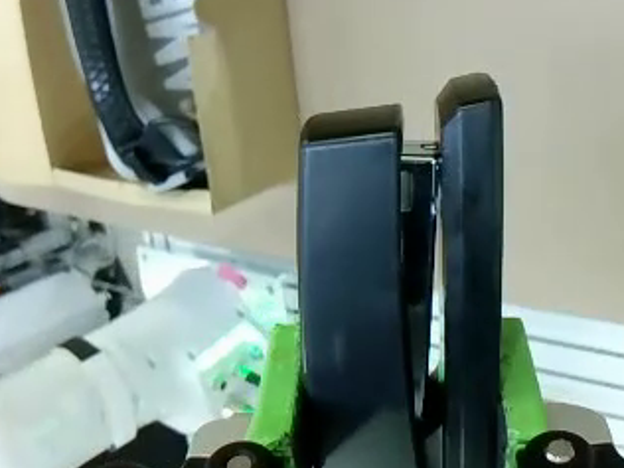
Input: Is it more than 0.081 m from the camera to the spot at <439, 386>?
a) No
b) Yes
Output: b
Input: distance from camera to the spot at <591, 269>?
a) 0.374 m
b) 0.100 m
c) 0.193 m
Output: a
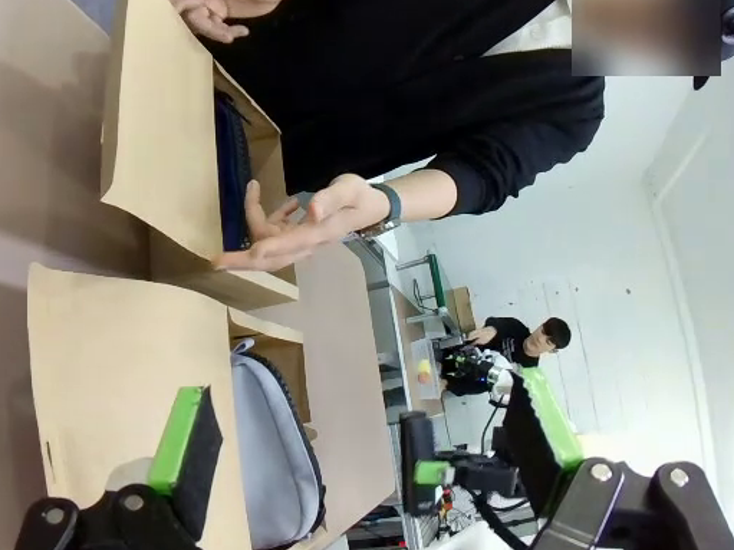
Input: Is it more than 0.9 m from the camera to the spot at <206, 322>?
a) No
b) Yes
Output: a
Input: distance from camera to the spot at <647, 241>?
a) 2.246 m
b) 3.613 m
Output: b
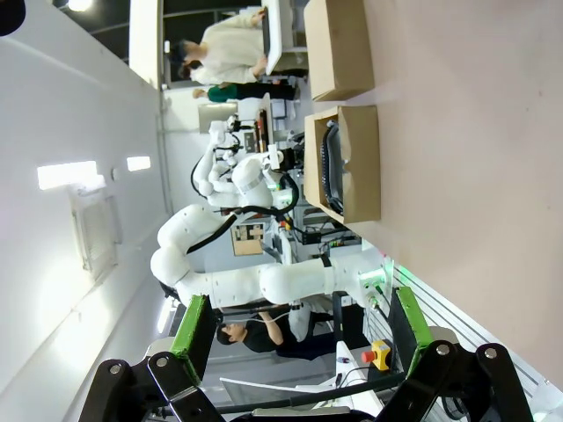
Input: Is it more than 3 m from the camera to the spot at <181, 170>?
a) No
b) Yes
Output: b
Input: distance from camera to the spot at <413, 105>?
a) 0.303 m
b) 1.208 m
c) 0.480 m
d) 0.762 m
Output: c
